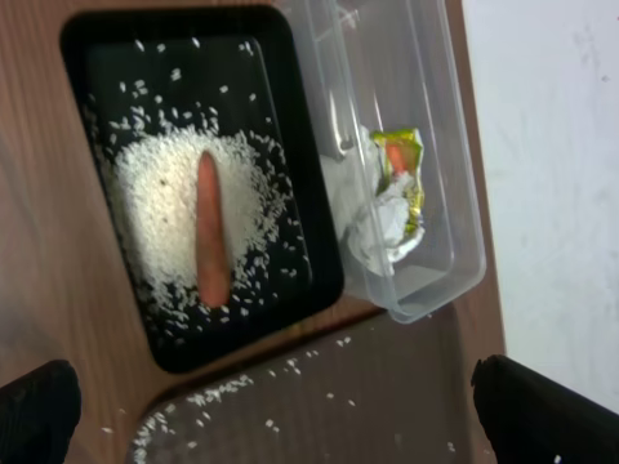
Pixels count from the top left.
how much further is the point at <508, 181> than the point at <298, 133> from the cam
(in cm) 18.1 cm.
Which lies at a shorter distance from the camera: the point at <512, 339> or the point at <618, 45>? The point at <618, 45>.
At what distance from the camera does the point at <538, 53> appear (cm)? 49.7 cm.
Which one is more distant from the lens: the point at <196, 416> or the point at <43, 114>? The point at <196, 416>.
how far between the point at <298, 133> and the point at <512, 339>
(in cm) 45.0 cm.
